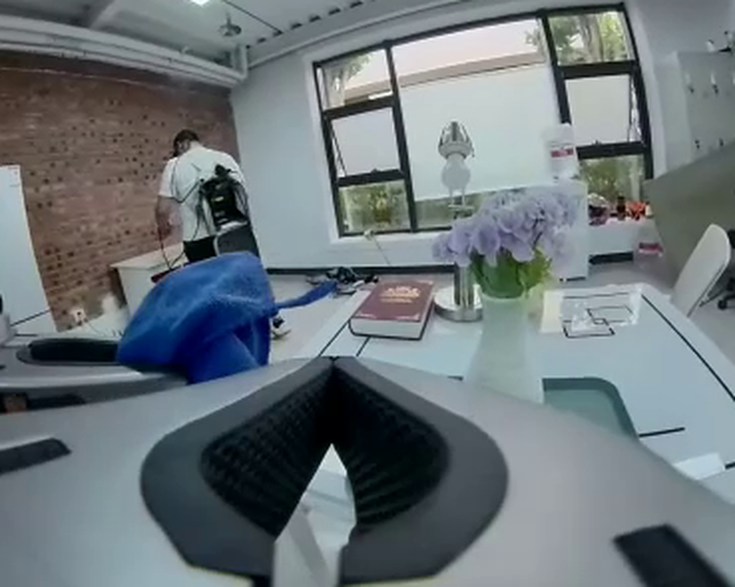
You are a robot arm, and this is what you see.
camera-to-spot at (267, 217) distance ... 12 feet.
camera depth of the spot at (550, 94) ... 8 feet.
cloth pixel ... (194, 315)
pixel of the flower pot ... (510, 335)
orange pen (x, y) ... Orange pen not found.
